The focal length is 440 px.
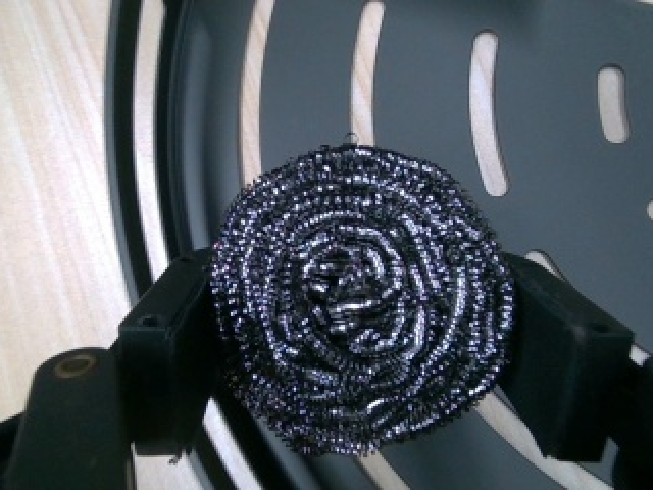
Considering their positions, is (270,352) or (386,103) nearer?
(270,352)

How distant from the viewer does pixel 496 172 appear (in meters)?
0.146

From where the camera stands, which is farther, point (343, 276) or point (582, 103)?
point (582, 103)

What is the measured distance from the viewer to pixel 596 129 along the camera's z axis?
14.4 centimetres

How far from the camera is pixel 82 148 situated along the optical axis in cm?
16.4

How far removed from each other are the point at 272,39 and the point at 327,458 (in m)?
0.145

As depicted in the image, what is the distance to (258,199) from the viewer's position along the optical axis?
0.260 feet

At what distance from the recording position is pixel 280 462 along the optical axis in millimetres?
143

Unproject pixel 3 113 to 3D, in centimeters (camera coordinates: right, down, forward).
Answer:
(-12.9, -5.2, 16.9)

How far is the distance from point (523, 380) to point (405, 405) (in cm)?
2.3

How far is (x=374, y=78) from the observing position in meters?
0.153

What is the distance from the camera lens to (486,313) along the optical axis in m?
0.078

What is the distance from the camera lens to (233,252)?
0.079 m

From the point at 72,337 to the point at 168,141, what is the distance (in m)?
0.080

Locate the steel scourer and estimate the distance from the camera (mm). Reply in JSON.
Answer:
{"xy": [364, 297], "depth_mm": 75}

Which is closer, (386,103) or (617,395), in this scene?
(617,395)

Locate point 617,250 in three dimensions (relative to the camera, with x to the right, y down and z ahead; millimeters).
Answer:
(90, 2, 140)

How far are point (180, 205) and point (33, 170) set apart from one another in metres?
0.065

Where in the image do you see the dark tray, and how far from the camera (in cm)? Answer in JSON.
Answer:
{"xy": [549, 131], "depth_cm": 14.5}
